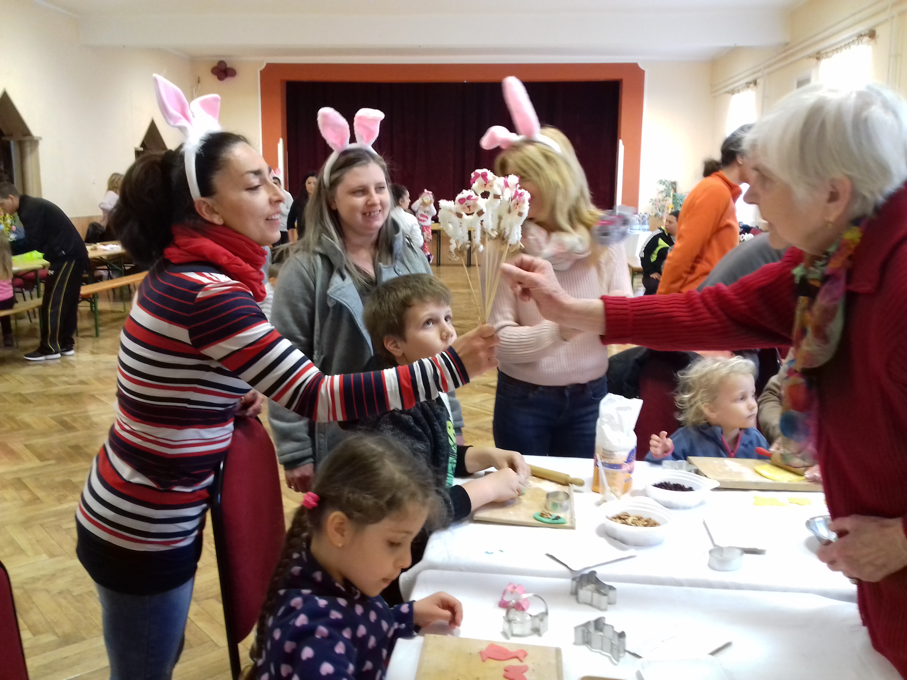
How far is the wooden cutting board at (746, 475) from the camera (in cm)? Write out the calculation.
Edge pixels: (687, 458), (822, 490)
Real size ≈ 34.5 cm
Size in pixels = √((822 − 687)² + (490 − 458)²) = 139 px
Focal length ≈ 720 px
Distance from the camera = focal length × real size ÷ size in pixels = 720 × 34.5 ÷ 139 = 178.7 cm
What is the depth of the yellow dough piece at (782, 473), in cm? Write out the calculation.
Edge pixels: (755, 466), (798, 481)
Real size ≈ 11.2 cm
Size in pixels = √((798 − 755)² + (481 − 466)²) = 46 px
Distance from the camera = focal length × real size ÷ size in pixels = 720 × 11.2 ÷ 46 = 175.3 cm
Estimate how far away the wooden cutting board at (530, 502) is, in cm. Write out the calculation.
Edge pixels: (473, 512), (575, 522)
Real size ≈ 22.2 cm
Size in pixels = √((575 − 473)² + (522 − 512)²) = 102 px
Distance from the camera = focal length × real size ÷ size in pixels = 720 × 22.2 ÷ 102 = 156.7 cm
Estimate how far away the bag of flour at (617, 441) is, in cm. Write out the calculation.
Edge pixels: (621, 396), (608, 501)
Real size ≈ 24.5 cm
Size in pixels = √((621 − 608)² + (501 − 396)²) = 106 px
Distance from the camera = focal length × real size ÷ size in pixels = 720 × 24.5 ÷ 106 = 166.4 cm
